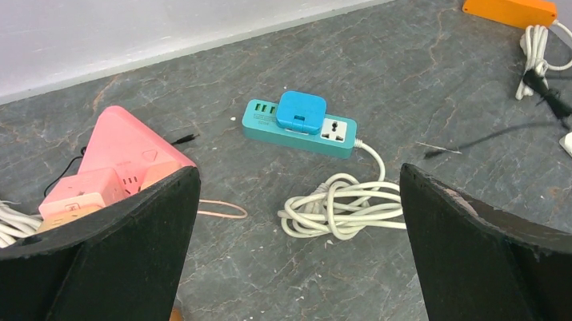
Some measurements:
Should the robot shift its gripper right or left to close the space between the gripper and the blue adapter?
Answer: left
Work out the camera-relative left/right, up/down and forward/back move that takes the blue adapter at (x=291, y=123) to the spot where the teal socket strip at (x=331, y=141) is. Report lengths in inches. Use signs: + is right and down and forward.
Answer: (2.1, 1.0, 0.3)
